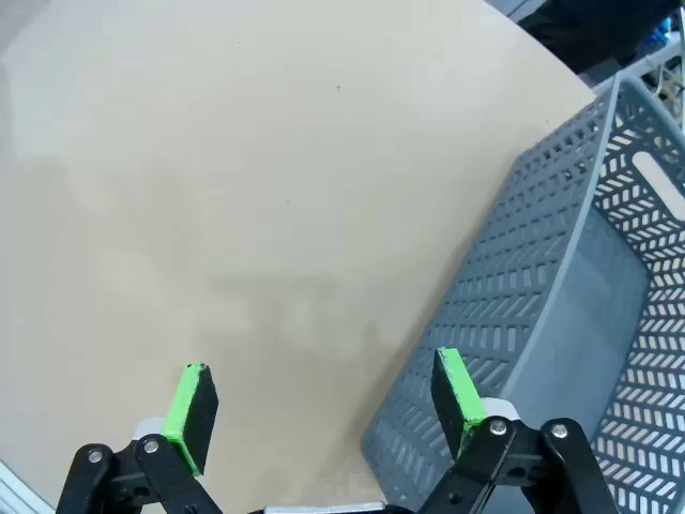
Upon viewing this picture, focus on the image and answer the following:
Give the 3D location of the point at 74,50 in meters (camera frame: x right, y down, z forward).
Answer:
(-0.224, -0.181, 0.233)

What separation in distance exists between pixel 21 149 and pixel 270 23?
0.733 feet

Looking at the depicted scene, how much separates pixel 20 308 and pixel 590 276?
1.503ft

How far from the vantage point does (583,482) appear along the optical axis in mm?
69

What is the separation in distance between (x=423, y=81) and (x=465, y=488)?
0.966ft

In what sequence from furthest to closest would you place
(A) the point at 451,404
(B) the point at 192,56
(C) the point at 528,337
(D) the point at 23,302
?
(B) the point at 192,56 → (D) the point at 23,302 → (C) the point at 528,337 → (A) the point at 451,404

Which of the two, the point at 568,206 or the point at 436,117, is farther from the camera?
the point at 436,117

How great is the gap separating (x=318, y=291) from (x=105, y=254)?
0.482ft

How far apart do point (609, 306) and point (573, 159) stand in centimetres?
18.4

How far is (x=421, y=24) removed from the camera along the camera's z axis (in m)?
0.295

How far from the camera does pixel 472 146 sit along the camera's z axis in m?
0.288

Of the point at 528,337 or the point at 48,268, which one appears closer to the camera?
the point at 528,337

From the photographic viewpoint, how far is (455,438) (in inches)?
4.13

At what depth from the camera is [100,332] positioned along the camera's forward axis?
0.726 feet

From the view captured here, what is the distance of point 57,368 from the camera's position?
211mm

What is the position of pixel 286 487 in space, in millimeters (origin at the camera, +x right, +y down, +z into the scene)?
(-38, 149, 234)

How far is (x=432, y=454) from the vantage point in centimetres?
16.1

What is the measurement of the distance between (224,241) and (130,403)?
0.126 m

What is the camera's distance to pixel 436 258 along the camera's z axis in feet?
0.889

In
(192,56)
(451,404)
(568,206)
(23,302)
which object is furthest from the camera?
(192,56)

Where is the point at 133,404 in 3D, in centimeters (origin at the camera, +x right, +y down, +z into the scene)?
(-13.8, 9.0, 22.1)

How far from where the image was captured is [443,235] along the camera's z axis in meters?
0.274

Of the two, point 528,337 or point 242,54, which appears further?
point 242,54
